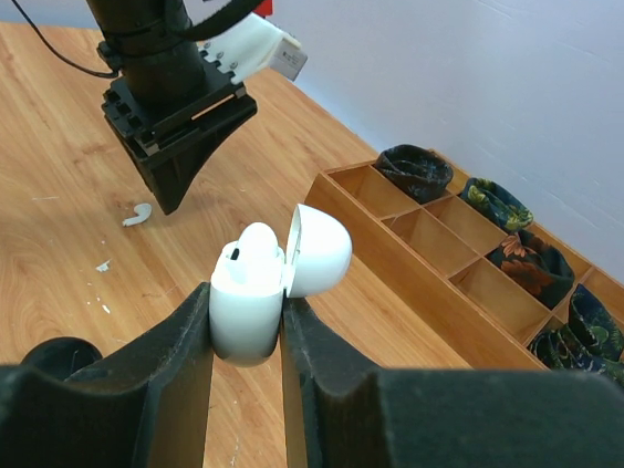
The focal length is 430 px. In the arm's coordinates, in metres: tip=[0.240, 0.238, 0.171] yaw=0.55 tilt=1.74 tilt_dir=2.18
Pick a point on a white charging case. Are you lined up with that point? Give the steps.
White charging case: at (251, 284)
Where the gripper would land if it went straight down: (248, 293)
Error right in the picture ≈ -0.005 m
Error up in the picture ≈ -0.017 m, after correcting for the viewing angle (in raw pixels, the point is above the landing spot)
Picture right, in the arm's axes = (cos(yaw), sin(yaw)) = (cos(0.55), sin(0.55)) = (0.853, 0.523)
Picture up, in the arm's axes = (-sin(yaw), cos(yaw)) = (-0.523, 0.853)
Move = error right · picture right + error up · picture up = -0.005 · (0.853, 0.523) + (-0.017) · (-0.523, 0.853) = (0.005, -0.017) m
Goal = tip + move = (0.240, 0.238) + (0.005, -0.017) = (0.245, 0.221) m
Length of the move = √(0.005² + (-0.017)²) = 0.018 m
Lined up (within 0.02 m)? 0.018 < 0.02, so yes
